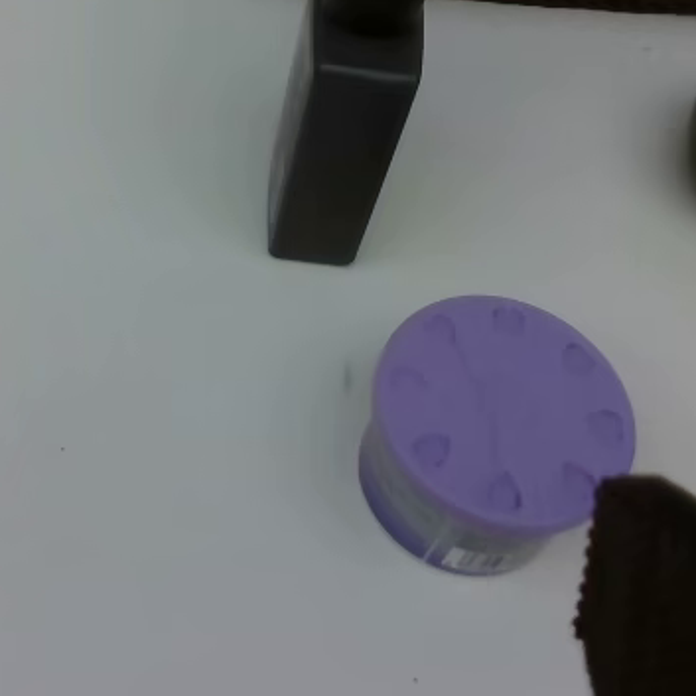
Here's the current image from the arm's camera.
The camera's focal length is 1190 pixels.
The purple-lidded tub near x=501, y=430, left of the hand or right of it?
My answer: right.
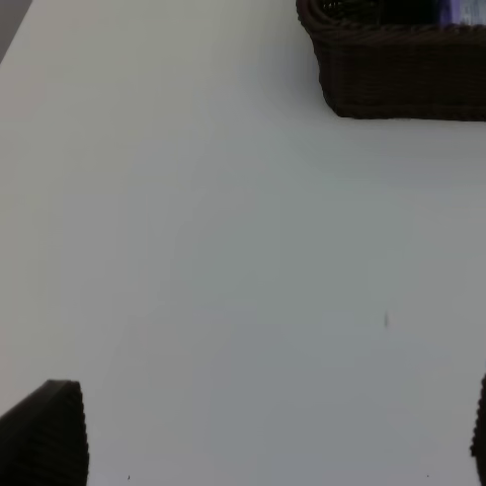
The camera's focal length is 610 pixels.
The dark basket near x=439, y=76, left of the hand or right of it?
My answer: right.
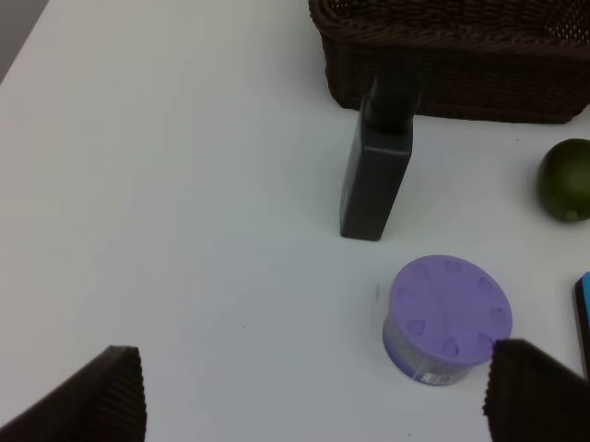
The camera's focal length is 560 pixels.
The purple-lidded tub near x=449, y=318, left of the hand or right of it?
My answer: right.
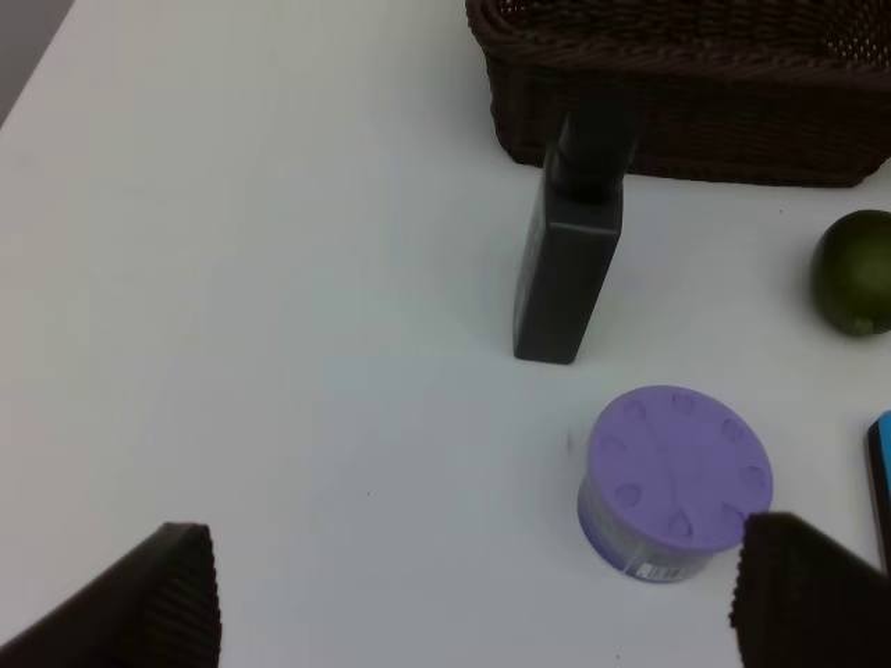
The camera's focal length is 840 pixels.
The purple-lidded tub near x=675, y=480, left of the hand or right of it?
My answer: right.
